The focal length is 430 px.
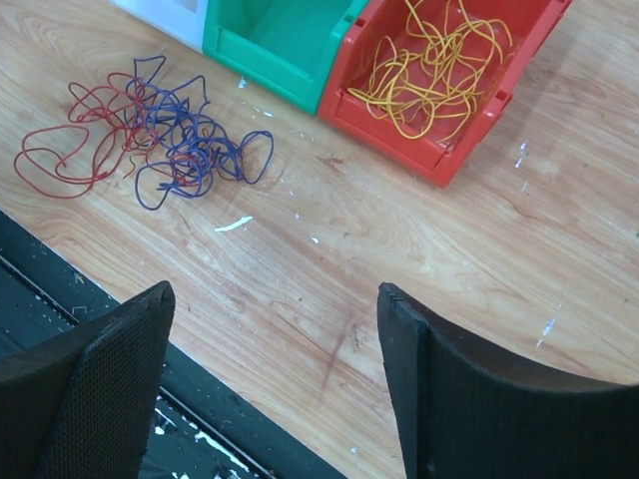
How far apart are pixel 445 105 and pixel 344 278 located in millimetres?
170

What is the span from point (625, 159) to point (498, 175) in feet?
0.333

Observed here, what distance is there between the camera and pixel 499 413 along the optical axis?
6.4 centimetres

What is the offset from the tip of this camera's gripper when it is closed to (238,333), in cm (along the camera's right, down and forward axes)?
(-5.1, 5.8, 19.8)

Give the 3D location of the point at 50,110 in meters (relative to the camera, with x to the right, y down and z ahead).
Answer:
(-0.264, -0.127, 0.401)

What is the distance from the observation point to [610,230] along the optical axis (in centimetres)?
35.0

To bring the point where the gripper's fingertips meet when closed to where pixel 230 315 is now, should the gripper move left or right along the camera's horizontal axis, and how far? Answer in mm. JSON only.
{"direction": "left", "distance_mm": 59}

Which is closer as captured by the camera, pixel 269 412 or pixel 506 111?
pixel 269 412

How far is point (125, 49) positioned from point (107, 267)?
219 millimetres

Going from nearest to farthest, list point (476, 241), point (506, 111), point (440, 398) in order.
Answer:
point (440, 398) → point (476, 241) → point (506, 111)

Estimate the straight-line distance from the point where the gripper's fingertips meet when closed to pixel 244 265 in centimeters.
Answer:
21.5

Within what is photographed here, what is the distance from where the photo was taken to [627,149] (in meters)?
0.364

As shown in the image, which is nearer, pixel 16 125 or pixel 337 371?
pixel 337 371

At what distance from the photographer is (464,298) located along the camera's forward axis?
13.54 inches

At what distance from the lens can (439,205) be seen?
361 millimetres

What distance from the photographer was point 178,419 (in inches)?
13.20

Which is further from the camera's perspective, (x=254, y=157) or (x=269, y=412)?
(x=254, y=157)

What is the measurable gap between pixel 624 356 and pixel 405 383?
30.1cm

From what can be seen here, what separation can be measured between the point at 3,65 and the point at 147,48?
0.506ft

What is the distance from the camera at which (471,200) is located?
36.1cm

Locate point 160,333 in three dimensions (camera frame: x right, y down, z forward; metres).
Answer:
(-0.049, 0.029, 0.130)

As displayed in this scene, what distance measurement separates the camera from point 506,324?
1.109 ft

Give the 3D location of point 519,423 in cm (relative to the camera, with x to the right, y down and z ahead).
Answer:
(2.6, 2.4, 5.8)

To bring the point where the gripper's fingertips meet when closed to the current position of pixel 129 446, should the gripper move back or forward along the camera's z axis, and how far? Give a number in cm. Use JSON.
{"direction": "back", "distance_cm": 4.4}

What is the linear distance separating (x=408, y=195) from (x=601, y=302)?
166mm

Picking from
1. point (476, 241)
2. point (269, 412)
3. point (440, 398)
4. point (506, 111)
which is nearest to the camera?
point (440, 398)

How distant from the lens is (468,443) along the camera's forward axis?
75 millimetres
